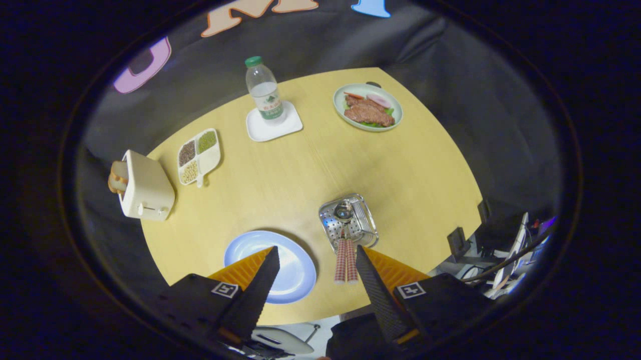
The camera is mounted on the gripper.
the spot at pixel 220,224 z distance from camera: 31.6 cm
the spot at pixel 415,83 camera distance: 62.4 cm
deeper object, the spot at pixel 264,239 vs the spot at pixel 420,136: the spot at pixel 420,136
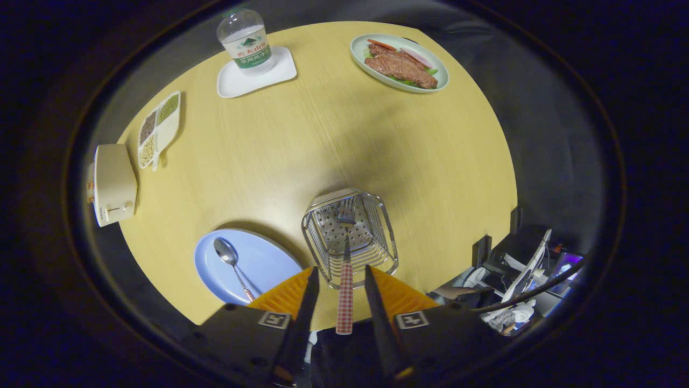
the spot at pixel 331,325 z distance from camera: 27.3 cm
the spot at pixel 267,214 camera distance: 23.2 cm
